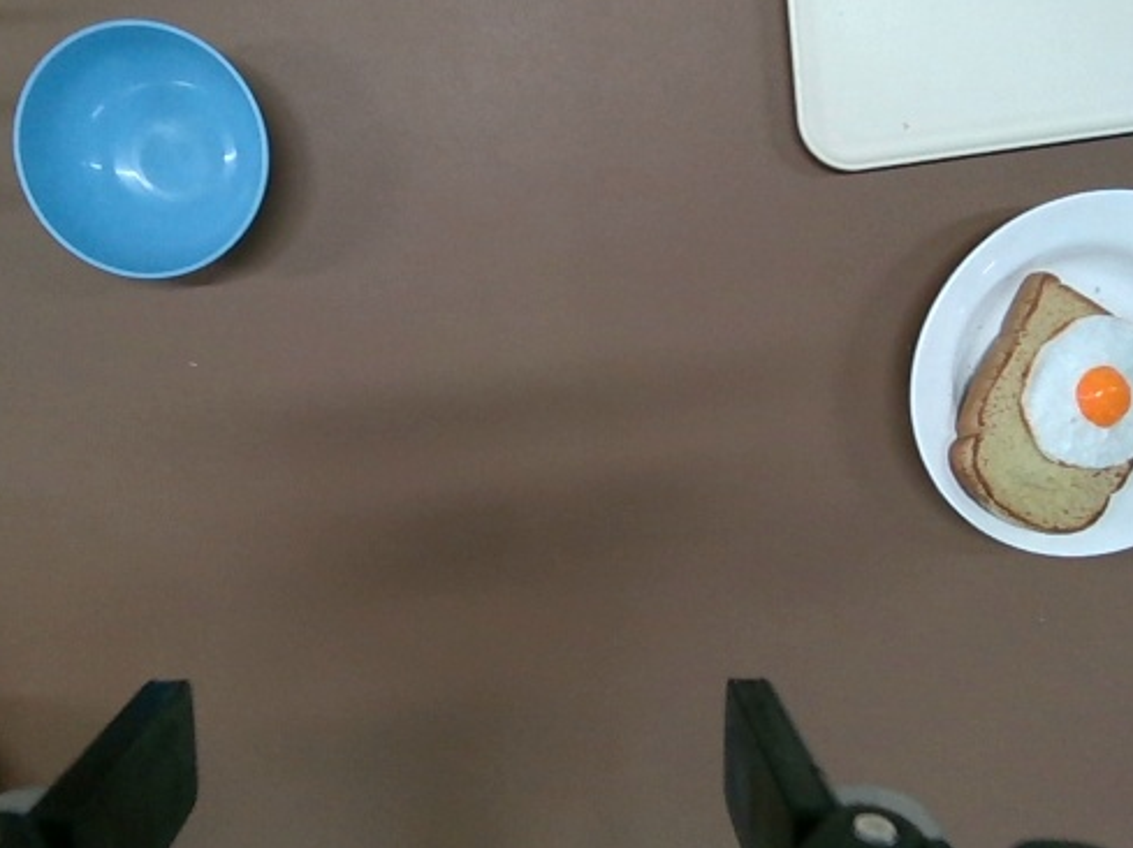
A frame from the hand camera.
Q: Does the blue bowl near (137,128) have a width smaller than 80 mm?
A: no
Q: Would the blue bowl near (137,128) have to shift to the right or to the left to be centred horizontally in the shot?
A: right
